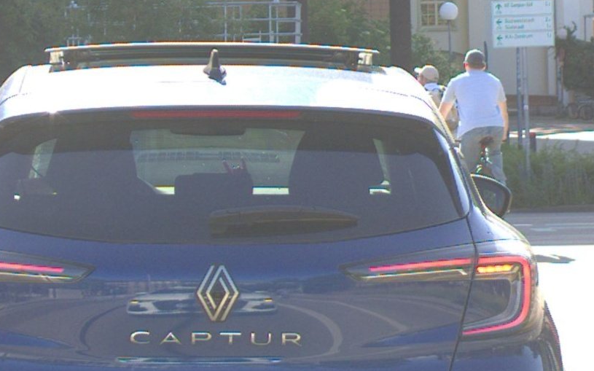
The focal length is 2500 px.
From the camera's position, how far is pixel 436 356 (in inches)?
226

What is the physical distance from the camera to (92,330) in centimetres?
569

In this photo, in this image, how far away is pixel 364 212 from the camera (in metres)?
5.83

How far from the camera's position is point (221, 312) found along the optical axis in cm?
569

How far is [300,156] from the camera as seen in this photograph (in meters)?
5.93

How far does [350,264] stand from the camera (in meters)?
5.79

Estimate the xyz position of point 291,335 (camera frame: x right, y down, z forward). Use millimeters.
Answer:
(-14, 337, 5669)

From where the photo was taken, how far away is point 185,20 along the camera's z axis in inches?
1613

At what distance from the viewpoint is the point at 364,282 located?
5.76 metres

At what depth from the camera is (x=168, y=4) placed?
4096 cm

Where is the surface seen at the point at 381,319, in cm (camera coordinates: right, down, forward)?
(19, 30, 573)
